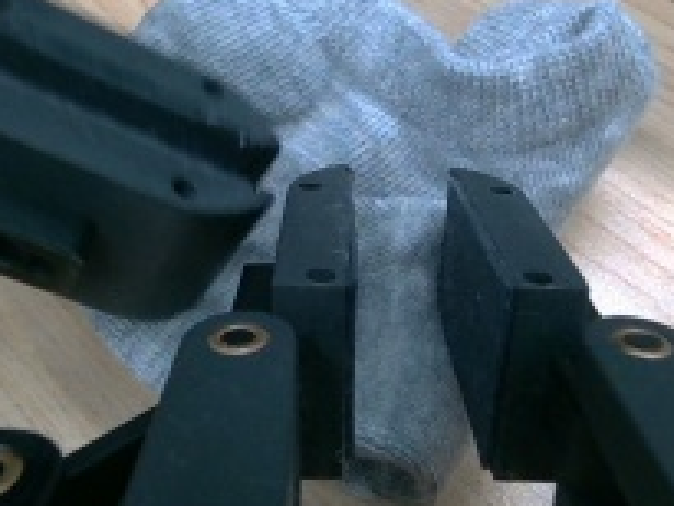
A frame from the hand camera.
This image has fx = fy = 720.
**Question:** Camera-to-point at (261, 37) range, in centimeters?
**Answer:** Looks like 10.2 centimeters.

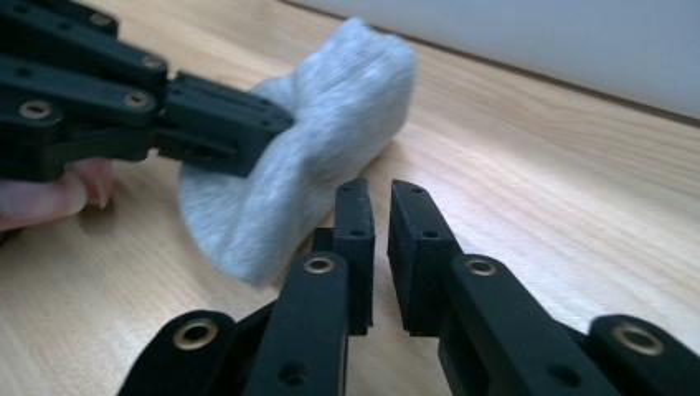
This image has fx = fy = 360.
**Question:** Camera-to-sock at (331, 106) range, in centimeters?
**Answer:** Looks like 9.2 centimeters.

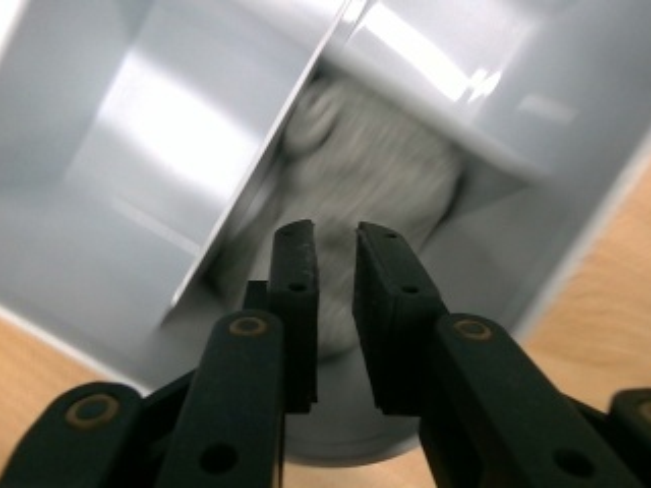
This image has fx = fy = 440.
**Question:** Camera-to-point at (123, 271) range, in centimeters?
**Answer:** Looks like 11.8 centimeters.

